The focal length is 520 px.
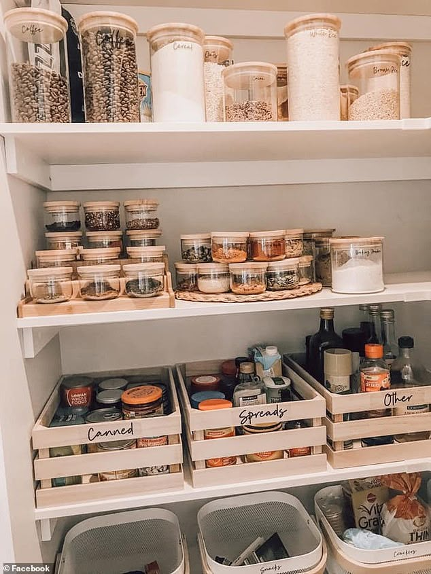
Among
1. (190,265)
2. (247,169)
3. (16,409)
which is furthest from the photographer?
(247,169)

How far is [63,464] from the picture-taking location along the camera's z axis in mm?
1094

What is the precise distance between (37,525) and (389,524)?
33.1 inches

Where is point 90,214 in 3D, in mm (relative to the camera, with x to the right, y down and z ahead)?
(-294, -170, 1234)

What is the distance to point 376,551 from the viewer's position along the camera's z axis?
3.99 feet

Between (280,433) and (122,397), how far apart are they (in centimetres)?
37

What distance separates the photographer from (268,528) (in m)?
1.47

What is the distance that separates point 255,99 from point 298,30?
0.16 metres

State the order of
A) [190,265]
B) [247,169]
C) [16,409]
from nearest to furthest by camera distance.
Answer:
[16,409] → [190,265] → [247,169]

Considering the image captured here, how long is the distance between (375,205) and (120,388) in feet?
2.93

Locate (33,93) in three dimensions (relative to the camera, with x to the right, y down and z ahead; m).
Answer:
(-0.35, -0.37, 1.01)

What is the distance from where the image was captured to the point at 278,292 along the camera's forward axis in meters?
1.17

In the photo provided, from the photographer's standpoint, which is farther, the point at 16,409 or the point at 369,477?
the point at 369,477

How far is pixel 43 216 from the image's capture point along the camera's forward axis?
1.36m

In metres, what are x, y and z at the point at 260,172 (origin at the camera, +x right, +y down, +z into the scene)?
(0.13, -0.32, 1.45)

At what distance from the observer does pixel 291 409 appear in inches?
46.1

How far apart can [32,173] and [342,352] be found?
826mm

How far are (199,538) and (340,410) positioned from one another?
478mm

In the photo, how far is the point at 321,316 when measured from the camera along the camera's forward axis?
4.62ft

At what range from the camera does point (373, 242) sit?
1179 mm

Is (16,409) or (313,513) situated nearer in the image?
(16,409)

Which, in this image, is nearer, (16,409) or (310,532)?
(16,409)

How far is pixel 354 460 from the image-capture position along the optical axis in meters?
1.20
